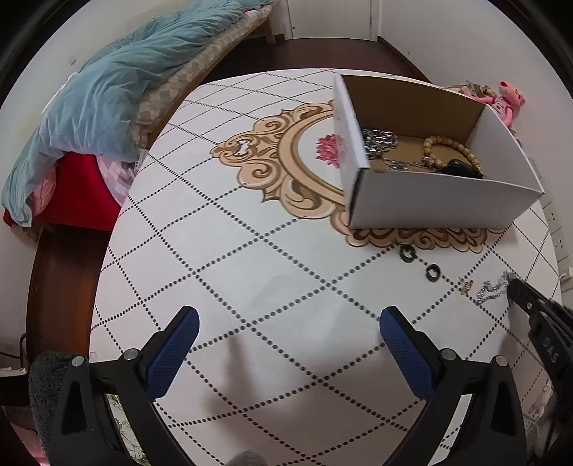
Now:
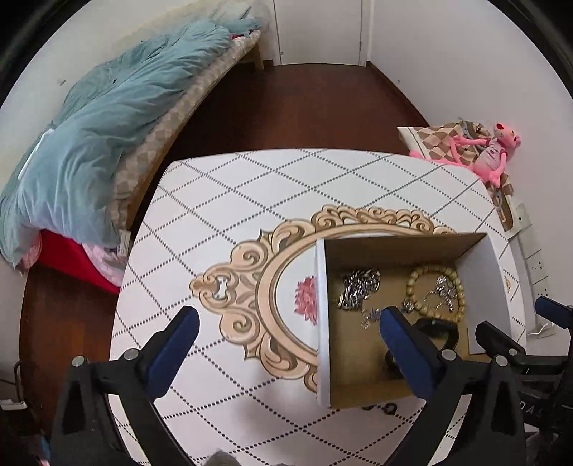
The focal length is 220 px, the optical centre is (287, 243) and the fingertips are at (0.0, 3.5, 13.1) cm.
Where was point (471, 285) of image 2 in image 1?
[485, 155]
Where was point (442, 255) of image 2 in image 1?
[453, 133]
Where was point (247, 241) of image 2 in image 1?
[269, 116]
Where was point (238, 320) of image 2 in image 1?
[258, 168]
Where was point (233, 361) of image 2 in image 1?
[249, 207]
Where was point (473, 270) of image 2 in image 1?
[485, 140]
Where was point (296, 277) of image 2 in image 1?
[317, 135]
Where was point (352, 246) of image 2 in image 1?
[371, 88]
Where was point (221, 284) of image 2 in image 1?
[242, 145]
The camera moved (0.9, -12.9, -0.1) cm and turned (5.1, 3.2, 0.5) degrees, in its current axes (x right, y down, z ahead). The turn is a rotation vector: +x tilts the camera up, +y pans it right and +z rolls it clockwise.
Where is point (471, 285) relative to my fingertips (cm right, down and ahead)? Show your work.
Match in image 1: (485, 155)
Lens distortion: too large to triangulate
Depth by eye ~ 17.3 cm
Right of the camera ~ 19.8 cm
Down from the camera ~ 4.5 cm
From the fingertips = (right, down, depth) - fingertips = (19.8, 4.5, 17.3) - (0.0, 3.5, 13.1) = (19.8, 1.0, 4.2) cm
If I closed now, would that point be between the fingertips? no
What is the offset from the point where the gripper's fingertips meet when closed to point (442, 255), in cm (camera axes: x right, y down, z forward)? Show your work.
Match in image 1: (453, 133)
Lens distortion: too large to triangulate
Depth by eye ~ 18.8 cm
Right of the camera ~ 16.1 cm
Down from the camera ~ 1.2 cm
From the fingertips = (right, down, depth) - fingertips = (16.1, 1.2, 18.8) - (0.0, 3.5, 13.1) = (16.1, -2.3, 5.7) cm
If I closed now, would that point be between the fingertips? no
